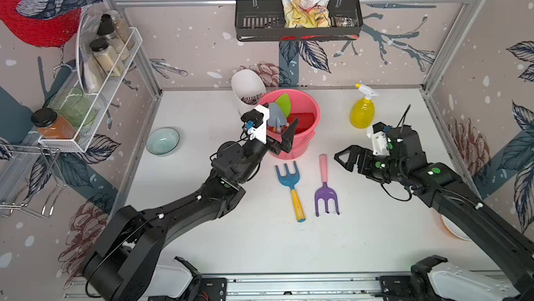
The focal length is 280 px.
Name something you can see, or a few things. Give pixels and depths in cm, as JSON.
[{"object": "blue toy rake", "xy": [291, 180], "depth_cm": 93.6}, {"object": "yellow spray bottle", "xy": [362, 112], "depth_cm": 111.3}, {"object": "horizontal aluminium bar", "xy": [234, 0], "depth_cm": 92.5}, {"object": "orange sauce jar", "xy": [59, 128], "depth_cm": 62.3}]
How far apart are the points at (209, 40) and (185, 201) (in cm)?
72.5
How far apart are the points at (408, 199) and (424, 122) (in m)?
0.58
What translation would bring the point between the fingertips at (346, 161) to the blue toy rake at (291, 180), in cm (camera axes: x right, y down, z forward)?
-15.1, 8.6, 12.7
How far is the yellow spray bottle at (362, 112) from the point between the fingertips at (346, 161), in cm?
35.9
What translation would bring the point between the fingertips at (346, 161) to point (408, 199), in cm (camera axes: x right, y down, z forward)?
10.4, 6.1, -15.5
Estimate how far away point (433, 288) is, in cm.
63.2
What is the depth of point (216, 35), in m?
1.10
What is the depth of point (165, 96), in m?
1.23
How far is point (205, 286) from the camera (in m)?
0.76
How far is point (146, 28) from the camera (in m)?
1.06
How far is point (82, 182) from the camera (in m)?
0.83
